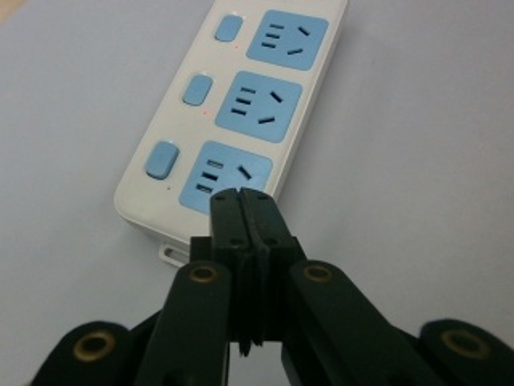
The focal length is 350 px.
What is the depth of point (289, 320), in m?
0.074
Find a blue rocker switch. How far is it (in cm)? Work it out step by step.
Position in the image: (161, 158)
Edge pixels: (152, 178), (169, 143)
Size in the image = sqrt((169 - 152)^2 + (178 - 143)^2) = 39 px
Physical size ≈ 1.9 cm
Depth = focal length * physical size / size in the image = 350 * 1.9 / 39 = 17.1 cm
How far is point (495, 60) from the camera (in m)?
0.193
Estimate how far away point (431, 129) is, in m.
0.183
